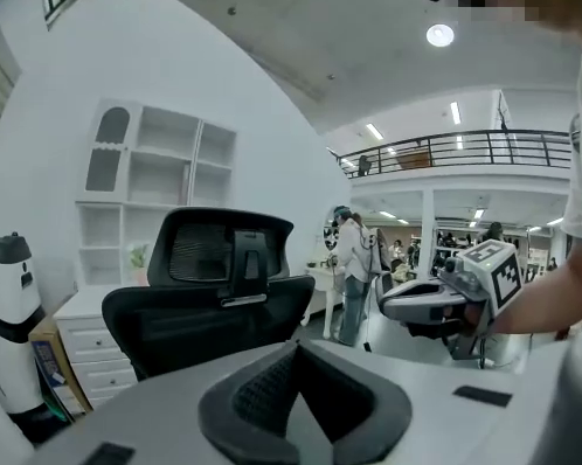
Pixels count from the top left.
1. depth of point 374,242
Approx. 1.497 m.
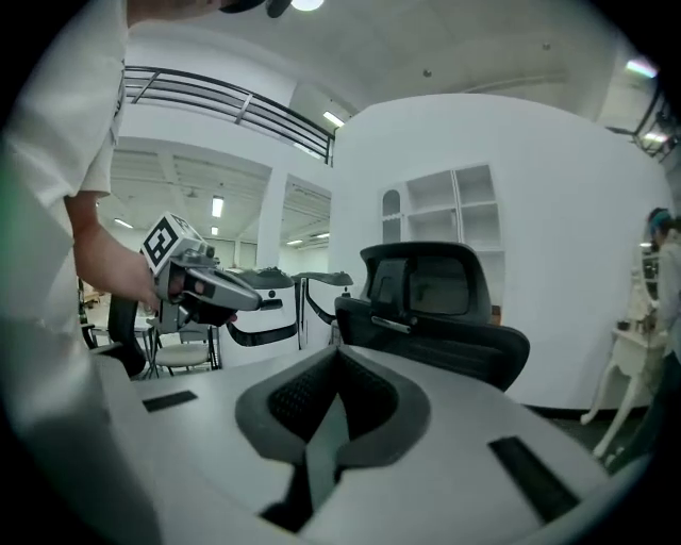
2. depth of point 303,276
Approx. 1.635 m.
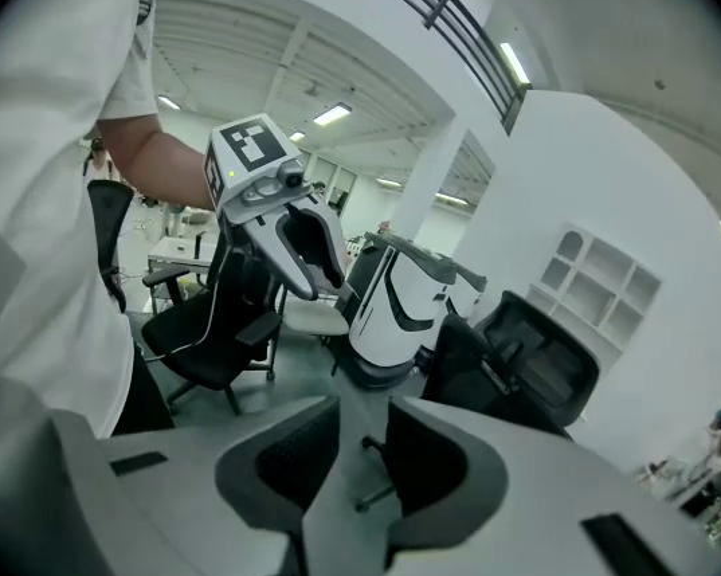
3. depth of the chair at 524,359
Approx. 0.328 m.
